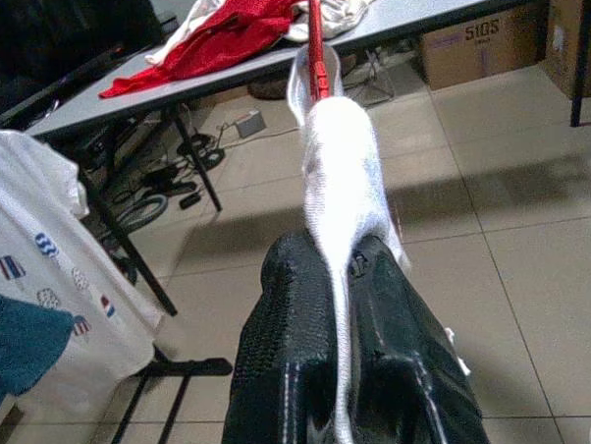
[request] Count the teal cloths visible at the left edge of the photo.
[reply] One
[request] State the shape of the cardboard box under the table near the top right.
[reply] Rectangular, box-shaped
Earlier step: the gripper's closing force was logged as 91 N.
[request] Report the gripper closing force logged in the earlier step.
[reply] 91 N
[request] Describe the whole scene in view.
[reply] A black gripper holds a piece of white fabric above a tiled floor. Behind it is a table with red and white cloth on top, with cables underneath and cardboard boxes nearby. On the left, a white printed cloth and a teal cloth are visible.
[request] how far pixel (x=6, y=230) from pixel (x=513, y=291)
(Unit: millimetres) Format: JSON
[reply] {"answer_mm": 1144}
